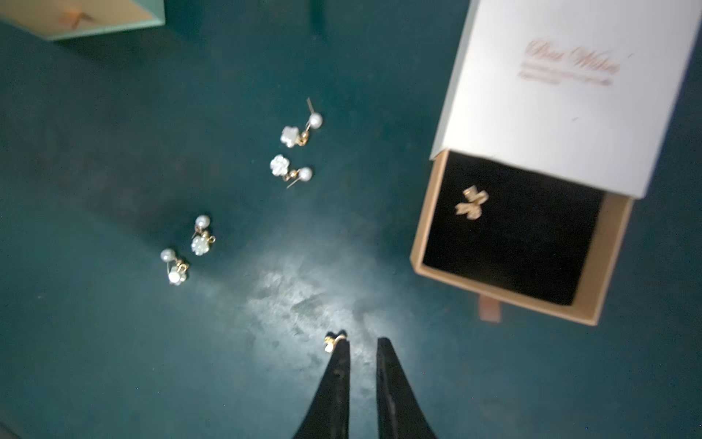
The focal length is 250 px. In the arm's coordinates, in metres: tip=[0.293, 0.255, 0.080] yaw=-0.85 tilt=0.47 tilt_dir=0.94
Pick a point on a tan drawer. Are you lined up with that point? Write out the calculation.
Tan drawer: at (509, 292)
Where the gripper would land: (366, 297)
Gap right in the picture: about 0.079 m
Gap up in the picture: about 0.012 m
Picture right, in the arm's axes = (cos(yaw), sin(yaw)) = (cos(-0.85), sin(-0.85)) = (0.660, -0.751)
Picture up, in the arm's axes = (-sin(yaw), cos(yaw)) = (0.751, 0.660)
Move = gap right * picture right + gap up * picture up = 0.079 * (0.660, -0.751) + 0.012 * (0.751, 0.660) = (0.061, -0.051) m
Goal = tip + move = (0.293, 0.255) + (0.061, -0.051) = (0.354, 0.204) m
Length of the move = sqrt(0.061^2 + (-0.051)^2) = 0.080 m
Lined up (within 0.02 m)? 0.080 >= 0.02, so no
